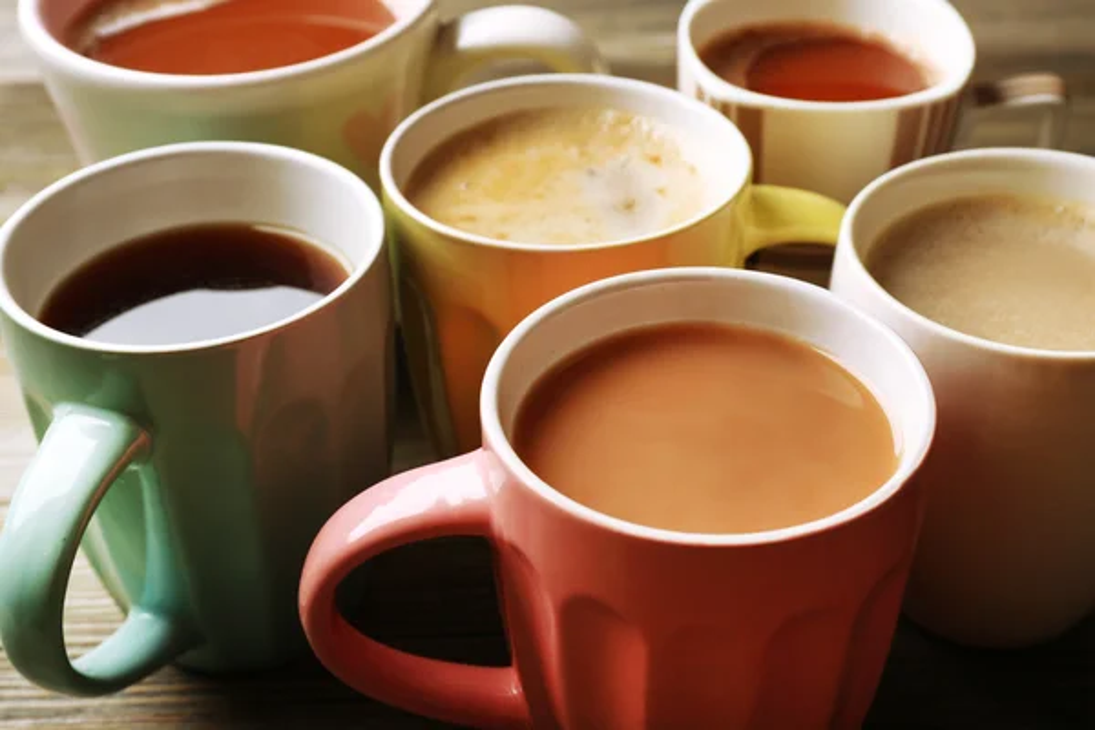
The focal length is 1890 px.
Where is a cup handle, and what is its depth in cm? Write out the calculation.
Location: (1024, 99)
Edge pixels: (973, 99), (1068, 108)
Size in the image = √((1068 − 973)² + (108 − 99)²) = 95 px
True size ≈ 2.7 cm
Depth = focal length × true size / size in the image = 1890 × 2.7 / 95 = 53.7 cm
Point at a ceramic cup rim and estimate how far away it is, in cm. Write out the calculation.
Location: (681, 537)
Edge pixels: (480, 395), (933, 427)
Size in the image = √((933 − 480)² + (427 − 395)²) = 454 px
True size ≈ 8.8 cm
Depth = focal length × true size / size in the image = 1890 × 8.8 / 454 = 36.6 cm
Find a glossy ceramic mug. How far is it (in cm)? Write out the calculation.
Location: (530, 276)
Edge pixels: (402, 302), (749, 156)
Size in the image = √((749 − 402)² + (302 − 156)²) = 376 px
True size ≈ 9.0 cm
Depth = focal length × true size / size in the image = 1890 × 9.0 / 376 = 45.2 cm
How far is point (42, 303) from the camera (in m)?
0.43
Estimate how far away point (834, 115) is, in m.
0.48
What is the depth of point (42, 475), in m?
0.38
